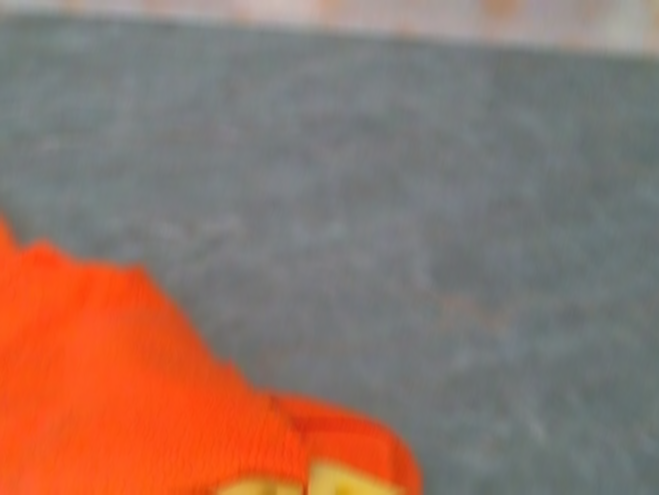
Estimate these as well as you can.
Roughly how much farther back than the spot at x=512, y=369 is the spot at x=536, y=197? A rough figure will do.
around 8 cm
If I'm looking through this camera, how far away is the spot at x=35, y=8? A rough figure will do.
around 48 cm
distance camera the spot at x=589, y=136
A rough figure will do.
around 45 cm
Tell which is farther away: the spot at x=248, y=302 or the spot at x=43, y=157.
the spot at x=43, y=157
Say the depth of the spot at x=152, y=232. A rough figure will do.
around 36 cm
